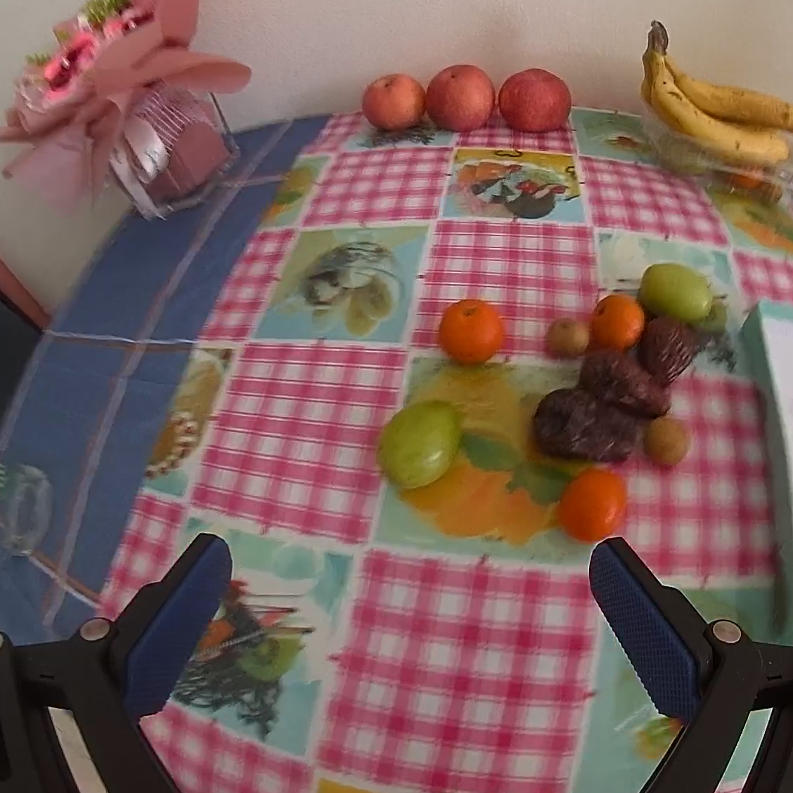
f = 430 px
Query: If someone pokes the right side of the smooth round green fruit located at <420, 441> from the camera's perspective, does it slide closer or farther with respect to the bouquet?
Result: closer
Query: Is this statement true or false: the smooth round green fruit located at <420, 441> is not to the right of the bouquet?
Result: false
